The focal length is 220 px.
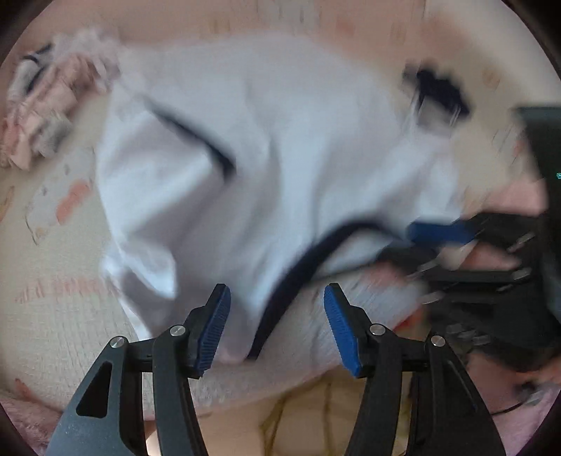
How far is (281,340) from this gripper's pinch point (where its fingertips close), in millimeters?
43

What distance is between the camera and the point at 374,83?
0.286m

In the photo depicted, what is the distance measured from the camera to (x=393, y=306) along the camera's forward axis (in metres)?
0.157

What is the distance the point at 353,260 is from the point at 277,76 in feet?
0.870

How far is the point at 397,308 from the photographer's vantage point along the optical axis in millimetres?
157

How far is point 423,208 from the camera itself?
19.8cm

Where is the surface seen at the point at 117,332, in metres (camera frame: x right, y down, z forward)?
(-0.128, 0.078, 0.123)

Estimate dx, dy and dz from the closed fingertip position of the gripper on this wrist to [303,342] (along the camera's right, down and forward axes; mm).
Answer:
(19, 44, 12)

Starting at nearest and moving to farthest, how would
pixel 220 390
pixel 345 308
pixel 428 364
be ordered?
pixel 428 364 < pixel 345 308 < pixel 220 390

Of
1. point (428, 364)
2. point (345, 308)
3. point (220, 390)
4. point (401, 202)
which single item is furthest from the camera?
point (401, 202)

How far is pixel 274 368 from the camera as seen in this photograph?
13.5 cm

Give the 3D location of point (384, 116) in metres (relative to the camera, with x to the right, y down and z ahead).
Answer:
(0.150, -0.166, 0.246)

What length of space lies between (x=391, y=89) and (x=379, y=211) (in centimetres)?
28.9

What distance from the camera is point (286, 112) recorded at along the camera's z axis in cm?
21.8

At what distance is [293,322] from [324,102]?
0.252 metres

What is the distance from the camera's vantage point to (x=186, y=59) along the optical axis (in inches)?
9.94

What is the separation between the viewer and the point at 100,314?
12.4cm

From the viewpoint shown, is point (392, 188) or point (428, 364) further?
point (392, 188)

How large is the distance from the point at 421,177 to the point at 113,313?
0.341 metres

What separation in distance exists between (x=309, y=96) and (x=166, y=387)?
0.302 m

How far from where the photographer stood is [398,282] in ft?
0.535

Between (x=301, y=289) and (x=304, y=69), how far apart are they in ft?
1.051

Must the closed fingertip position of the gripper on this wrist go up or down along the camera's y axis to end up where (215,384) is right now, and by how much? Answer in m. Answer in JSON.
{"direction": "down", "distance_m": 0.075}

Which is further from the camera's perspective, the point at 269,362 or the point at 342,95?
the point at 342,95

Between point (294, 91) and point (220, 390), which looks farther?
point (294, 91)

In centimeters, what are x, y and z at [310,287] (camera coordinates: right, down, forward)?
(2.4, 4.0, 15.6)

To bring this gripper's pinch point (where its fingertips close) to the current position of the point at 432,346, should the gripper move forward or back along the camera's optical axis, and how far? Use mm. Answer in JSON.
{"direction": "back", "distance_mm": 77}
